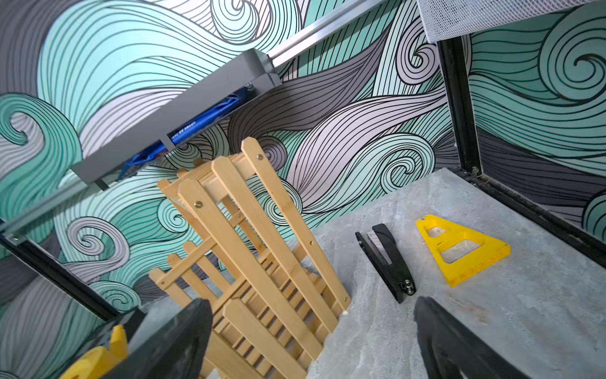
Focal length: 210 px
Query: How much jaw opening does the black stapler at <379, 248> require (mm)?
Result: roughly 46 mm
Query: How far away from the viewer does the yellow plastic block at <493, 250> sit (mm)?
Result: Somewhere near 293 mm.
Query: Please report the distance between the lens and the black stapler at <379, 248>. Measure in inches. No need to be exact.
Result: I'd say 15 in.
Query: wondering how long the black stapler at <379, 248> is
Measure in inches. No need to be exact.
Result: It's 5 in long.
